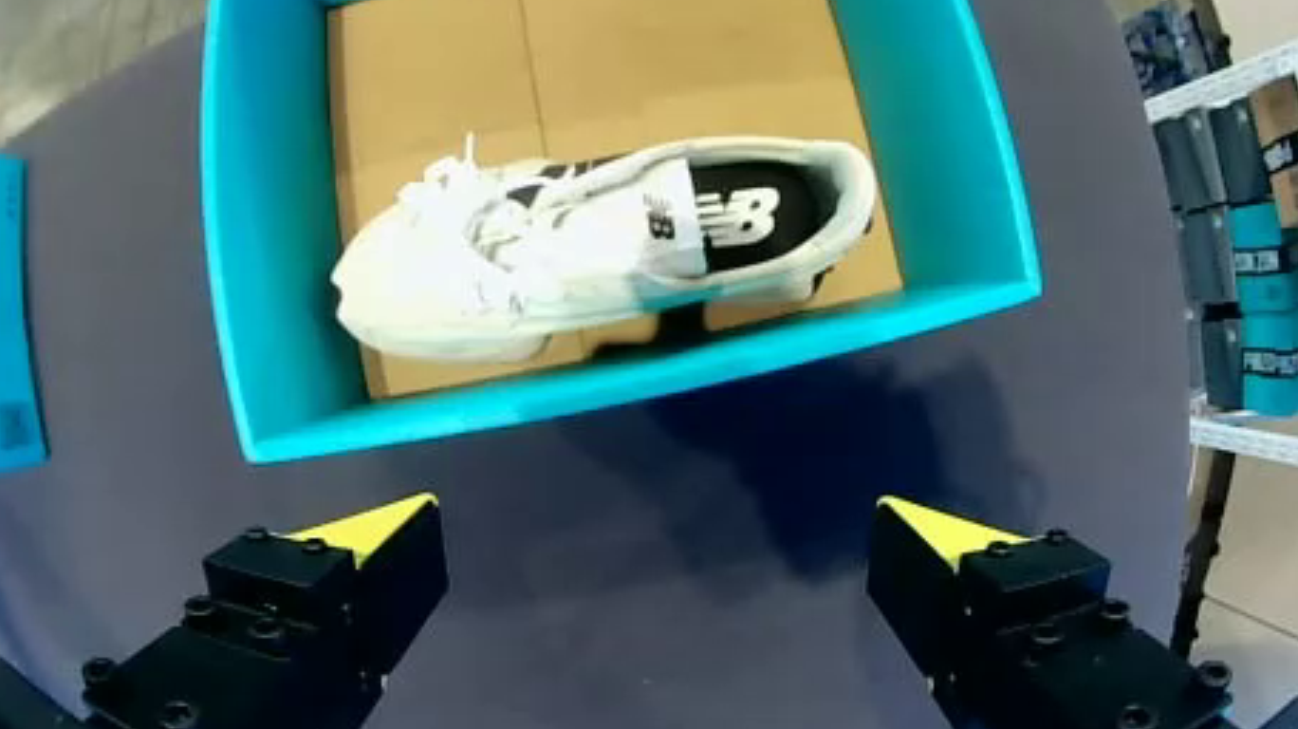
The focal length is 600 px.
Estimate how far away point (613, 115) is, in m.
0.366
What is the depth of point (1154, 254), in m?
0.398
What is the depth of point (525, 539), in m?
0.358
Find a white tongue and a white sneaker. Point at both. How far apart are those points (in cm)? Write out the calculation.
White tongue: at (630, 229), depth ≈ 26.1 cm
White sneaker: at (491, 260), depth ≈ 27.6 cm
Gap across the image ≈ 6.8 cm
Depth gap = 27.6 - 26.1 = 1.5 cm
Distance = √(gap across the image² + depth gap²) = √(6.8² + 1.5²) = 7.0 cm
